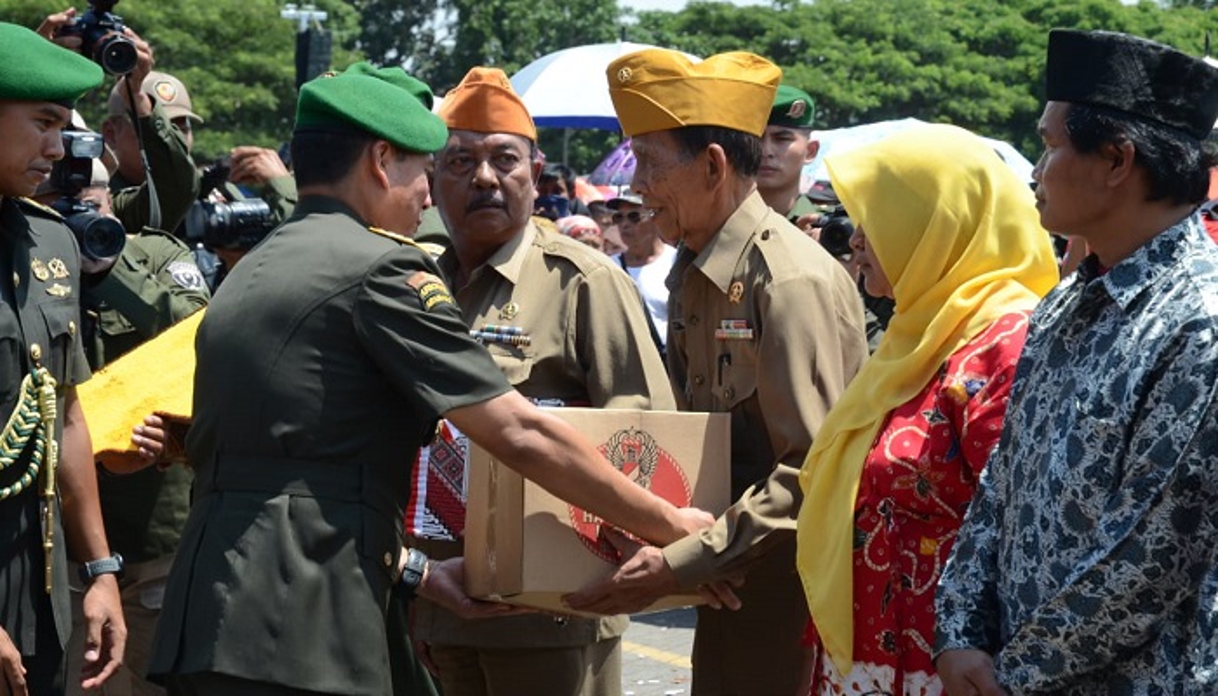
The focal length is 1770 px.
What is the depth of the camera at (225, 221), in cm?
632.4
